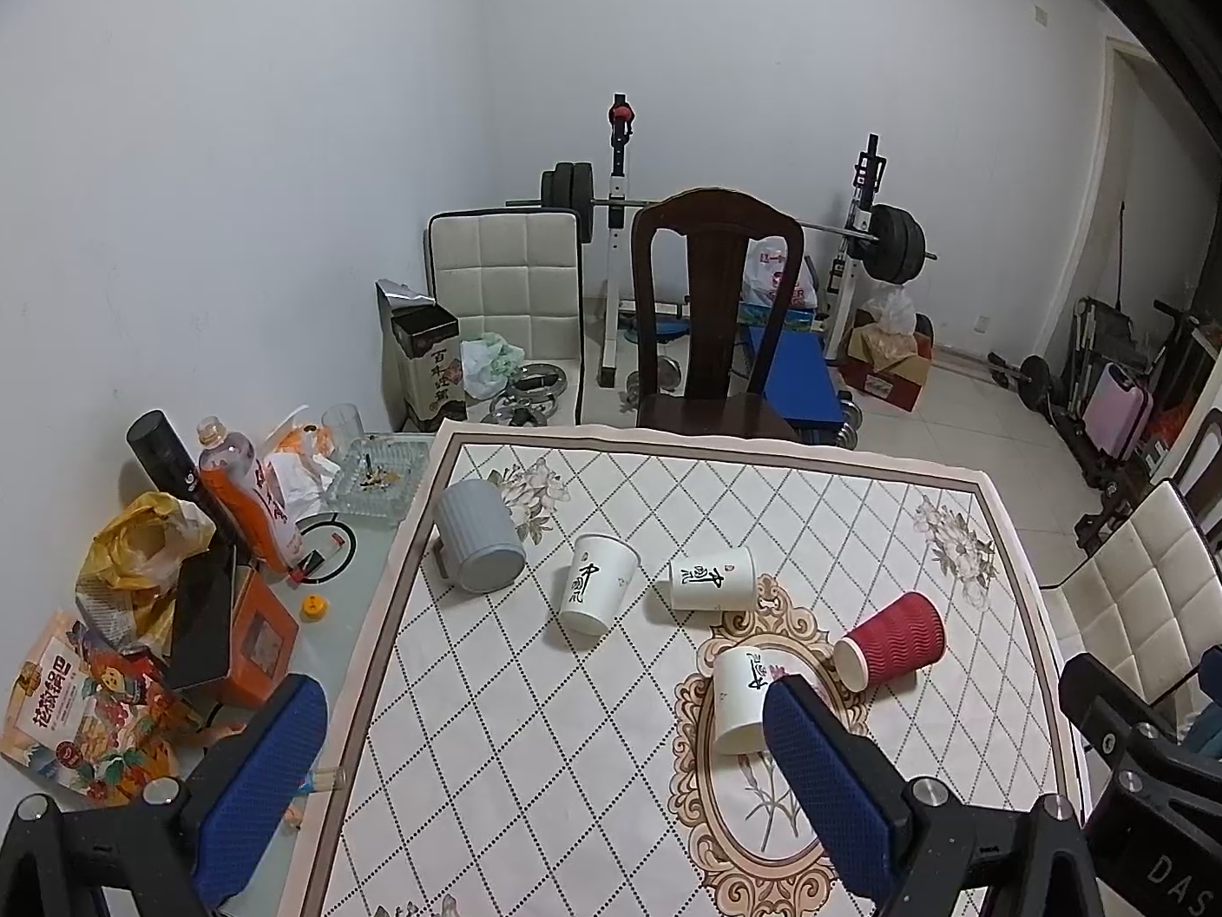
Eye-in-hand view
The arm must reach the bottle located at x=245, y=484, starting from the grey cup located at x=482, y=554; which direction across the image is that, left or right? Left.
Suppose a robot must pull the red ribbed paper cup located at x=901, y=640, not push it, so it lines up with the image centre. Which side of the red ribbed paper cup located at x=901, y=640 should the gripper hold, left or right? Left.
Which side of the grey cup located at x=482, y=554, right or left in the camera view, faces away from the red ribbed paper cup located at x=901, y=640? Left.
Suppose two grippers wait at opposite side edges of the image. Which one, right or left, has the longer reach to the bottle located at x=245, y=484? Right.
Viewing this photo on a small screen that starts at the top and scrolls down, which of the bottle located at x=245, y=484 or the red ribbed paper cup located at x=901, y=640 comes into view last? The red ribbed paper cup.
